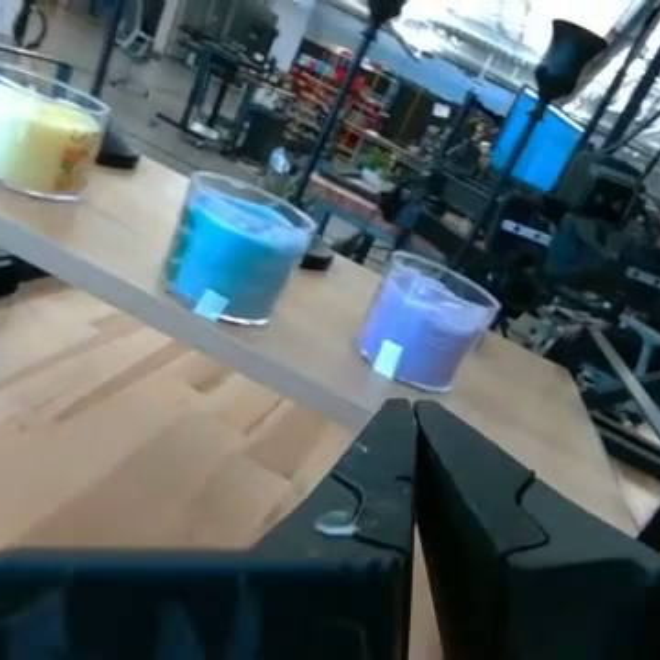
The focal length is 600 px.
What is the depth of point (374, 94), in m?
3.797
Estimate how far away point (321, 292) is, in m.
0.324
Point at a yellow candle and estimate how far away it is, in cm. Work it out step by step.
Location: (32, 145)
Edges: (15, 188), (45, 99)
Apparent size = √((45 − 15)² + (188 − 99)²) = 94 px
True size ≈ 4.1 cm
Distance from the camera = focal length × true size ÷ apparent size = 600 × 4.1 ÷ 94 = 26.2 cm
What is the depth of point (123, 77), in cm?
439.9
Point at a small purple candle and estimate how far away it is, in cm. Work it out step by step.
Location: (431, 314)
Edges: (375, 301), (472, 349)
Apparent size = √((472 − 375)² + (349 − 301)²) = 108 px
True size ≈ 4.8 cm
Distance from the camera = focal length × true size ÷ apparent size = 600 × 4.8 ÷ 108 = 26.7 cm
